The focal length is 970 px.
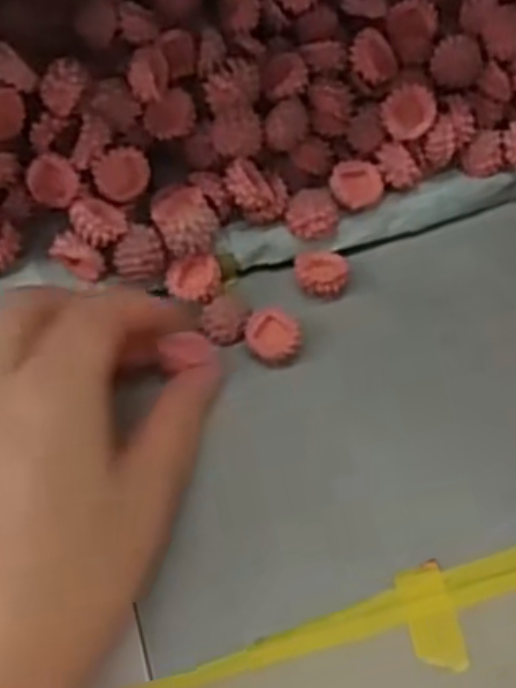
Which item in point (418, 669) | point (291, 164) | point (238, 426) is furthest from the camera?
point (291, 164)

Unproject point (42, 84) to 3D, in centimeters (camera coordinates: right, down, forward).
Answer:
(-7.8, -9.4, 36.0)

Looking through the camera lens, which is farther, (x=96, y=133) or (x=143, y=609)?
(x=96, y=133)

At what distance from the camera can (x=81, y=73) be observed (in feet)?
1.18

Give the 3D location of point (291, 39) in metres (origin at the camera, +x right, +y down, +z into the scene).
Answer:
(0.014, -0.119, 0.385)

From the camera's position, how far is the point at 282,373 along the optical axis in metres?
0.35

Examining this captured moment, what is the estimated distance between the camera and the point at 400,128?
36.3cm

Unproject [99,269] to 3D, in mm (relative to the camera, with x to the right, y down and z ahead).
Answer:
(-57, -27, 352)

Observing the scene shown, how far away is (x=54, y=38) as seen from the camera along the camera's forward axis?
0.38 m

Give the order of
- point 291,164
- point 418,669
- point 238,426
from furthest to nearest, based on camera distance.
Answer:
point 291,164 > point 238,426 > point 418,669

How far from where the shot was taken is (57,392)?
28.4cm

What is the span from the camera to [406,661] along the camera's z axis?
282 millimetres

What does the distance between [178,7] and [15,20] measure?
0.06 meters

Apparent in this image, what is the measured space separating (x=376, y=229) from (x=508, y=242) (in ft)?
0.17

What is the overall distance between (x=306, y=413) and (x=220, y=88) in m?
0.12

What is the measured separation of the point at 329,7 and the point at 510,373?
0.16 metres

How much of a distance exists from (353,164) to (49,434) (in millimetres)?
164

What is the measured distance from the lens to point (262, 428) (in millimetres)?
339

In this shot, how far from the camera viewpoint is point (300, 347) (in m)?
0.35

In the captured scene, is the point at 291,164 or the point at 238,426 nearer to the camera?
the point at 238,426

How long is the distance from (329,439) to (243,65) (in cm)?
14.1

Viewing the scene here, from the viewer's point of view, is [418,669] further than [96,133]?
No

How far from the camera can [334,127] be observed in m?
0.37
